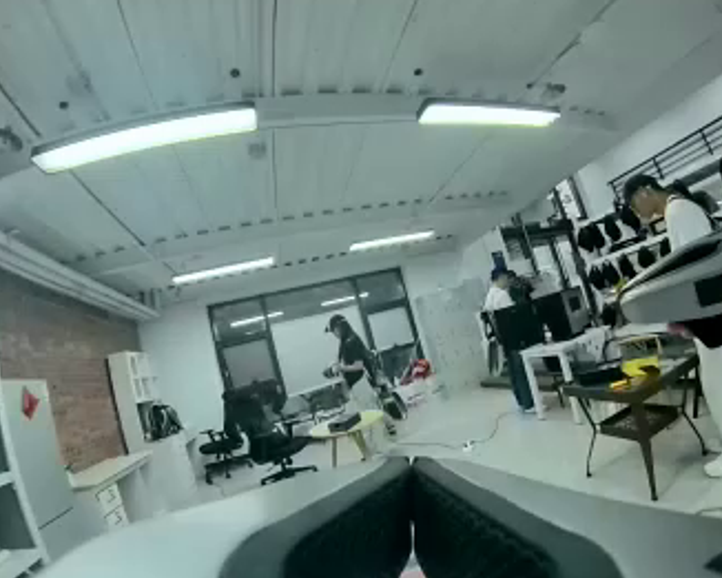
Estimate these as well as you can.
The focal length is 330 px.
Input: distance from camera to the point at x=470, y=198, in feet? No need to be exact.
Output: Approximately 15 feet.
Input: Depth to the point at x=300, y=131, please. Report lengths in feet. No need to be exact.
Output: Approximately 8 feet.
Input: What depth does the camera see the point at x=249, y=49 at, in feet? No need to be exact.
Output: Approximately 5 feet.
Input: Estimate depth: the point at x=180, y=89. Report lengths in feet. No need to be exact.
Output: Approximately 6 feet.
